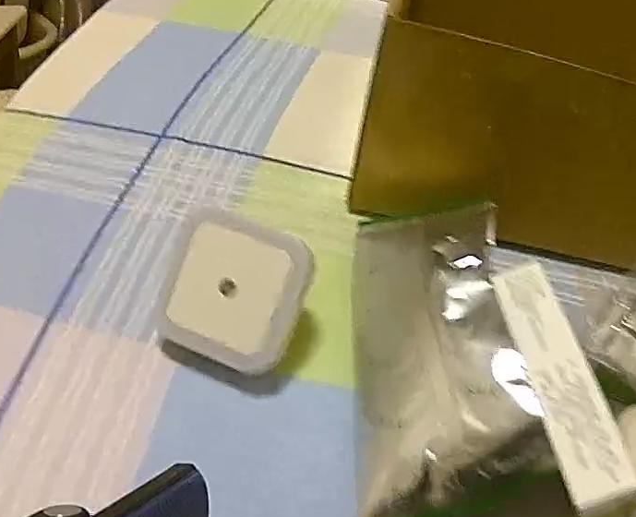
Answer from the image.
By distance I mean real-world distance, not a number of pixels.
Between the point at (270,318) and the point at (118,442), how far is it?
Answer:
8.8 centimetres
Between the point at (313,49) and the point at (399,384), what's closest to the camera?
Answer:
The point at (399,384)
How far is the point at (419,363) from where the picture was taken?
Answer:
28.8 centimetres
Which of these two is further from the camera: the point at (176,68), the point at (270,318)?
Answer:
The point at (176,68)
Tell me the distance between the point at (313,49) and the point at (176,68).
Answer:
12.3 centimetres
Please report how much more distance separates the camera from the point at (37,223) than from the point at (118,442).
Answer:
9.9 centimetres
Give an estimate of the distance between the point at (399,384) and the point at (37,223).
Answer:
23.7 centimetres
